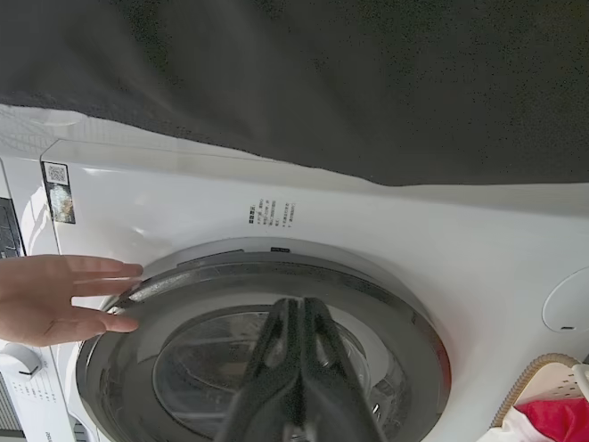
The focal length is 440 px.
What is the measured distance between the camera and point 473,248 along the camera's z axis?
0.495 meters

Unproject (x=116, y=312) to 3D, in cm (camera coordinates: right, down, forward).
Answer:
(-20.0, 10.2, 47.4)

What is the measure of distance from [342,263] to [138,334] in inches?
10.25

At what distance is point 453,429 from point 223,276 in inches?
17.24

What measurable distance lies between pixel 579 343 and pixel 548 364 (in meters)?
0.074

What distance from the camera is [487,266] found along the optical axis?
50.6 cm

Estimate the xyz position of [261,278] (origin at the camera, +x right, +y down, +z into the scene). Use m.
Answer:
(-0.037, 0.061, 0.461)

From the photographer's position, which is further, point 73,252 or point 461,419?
point 461,419

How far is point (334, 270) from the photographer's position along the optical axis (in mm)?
466

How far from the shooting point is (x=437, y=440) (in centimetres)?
64.0

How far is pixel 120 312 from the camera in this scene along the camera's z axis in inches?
18.66

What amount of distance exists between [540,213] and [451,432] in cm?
35.9

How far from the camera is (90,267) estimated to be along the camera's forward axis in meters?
0.447

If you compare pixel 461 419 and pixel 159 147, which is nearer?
pixel 159 147

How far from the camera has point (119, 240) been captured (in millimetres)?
477

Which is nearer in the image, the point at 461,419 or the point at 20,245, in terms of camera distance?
the point at 20,245

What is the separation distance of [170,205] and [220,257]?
77 mm

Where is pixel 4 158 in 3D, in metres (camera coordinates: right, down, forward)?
(-0.289, -0.062, 0.435)

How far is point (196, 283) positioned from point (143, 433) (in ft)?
0.948

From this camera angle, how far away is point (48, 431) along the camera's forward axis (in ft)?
2.032

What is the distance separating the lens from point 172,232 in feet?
1.552
